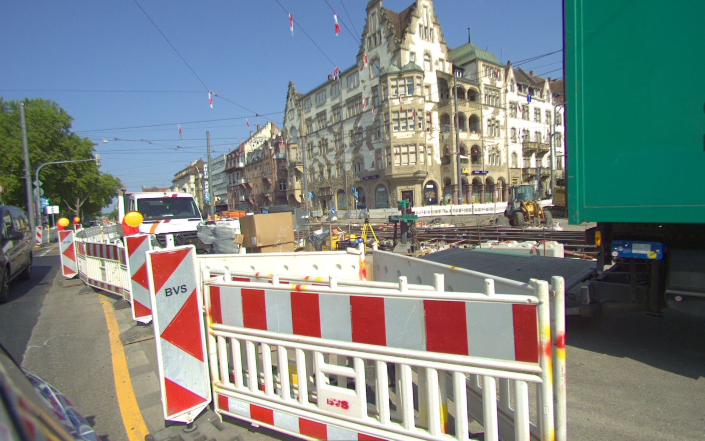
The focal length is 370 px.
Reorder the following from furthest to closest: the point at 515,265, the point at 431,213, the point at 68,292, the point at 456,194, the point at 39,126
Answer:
the point at 39,126 → the point at 456,194 → the point at 431,213 → the point at 68,292 → the point at 515,265

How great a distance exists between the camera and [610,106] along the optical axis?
2.92 m

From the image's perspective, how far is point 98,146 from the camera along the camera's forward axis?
5039 centimetres

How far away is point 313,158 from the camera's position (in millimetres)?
56248

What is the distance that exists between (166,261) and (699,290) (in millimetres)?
5130

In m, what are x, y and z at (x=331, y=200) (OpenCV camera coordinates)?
(-2.32, -2.59, 52.49)

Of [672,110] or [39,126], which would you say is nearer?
[672,110]

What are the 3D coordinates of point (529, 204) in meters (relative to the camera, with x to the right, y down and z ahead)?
(11.78, -0.91, 23.65)

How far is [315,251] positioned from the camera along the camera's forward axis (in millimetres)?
3657

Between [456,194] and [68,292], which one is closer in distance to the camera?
[68,292]

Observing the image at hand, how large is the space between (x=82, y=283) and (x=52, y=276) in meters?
2.47

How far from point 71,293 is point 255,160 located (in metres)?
70.0

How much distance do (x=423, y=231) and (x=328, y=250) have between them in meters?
17.3

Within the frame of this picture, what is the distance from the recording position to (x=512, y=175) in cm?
5146

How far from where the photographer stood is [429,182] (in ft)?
137

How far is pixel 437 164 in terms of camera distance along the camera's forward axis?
139ft

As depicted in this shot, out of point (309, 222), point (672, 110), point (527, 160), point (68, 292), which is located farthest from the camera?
point (527, 160)

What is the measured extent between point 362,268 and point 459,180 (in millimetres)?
29574

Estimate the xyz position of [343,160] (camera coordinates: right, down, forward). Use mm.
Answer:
(-513, -7617, 49234)

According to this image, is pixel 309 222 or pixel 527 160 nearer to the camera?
pixel 309 222

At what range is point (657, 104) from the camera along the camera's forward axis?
2699 millimetres

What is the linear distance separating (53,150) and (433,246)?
176ft

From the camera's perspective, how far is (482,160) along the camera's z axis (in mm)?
44136
